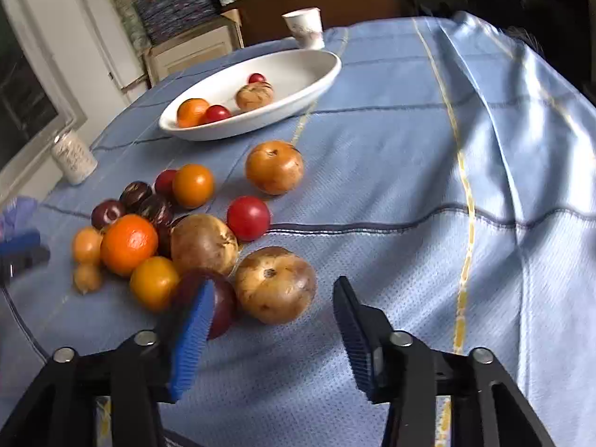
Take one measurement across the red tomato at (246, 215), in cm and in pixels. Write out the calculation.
Actual size: about 3.0 cm
Endpoints: (234, 200), (262, 234)
Apparent size = sqrt((262 - 234)^2 + (234 - 200)^2) = 44 px
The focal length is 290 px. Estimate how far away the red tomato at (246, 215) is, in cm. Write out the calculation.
Depth = focal length * actual size / apparent size = 290 * 3.0 / 44 = 19.8 cm
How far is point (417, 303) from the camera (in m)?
0.13
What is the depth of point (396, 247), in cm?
16.2
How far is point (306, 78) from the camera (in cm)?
39.1
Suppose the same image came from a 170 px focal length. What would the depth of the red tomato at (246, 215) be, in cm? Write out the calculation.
Depth = focal length * actual size / apparent size = 170 * 3.0 / 44 = 11.6 cm
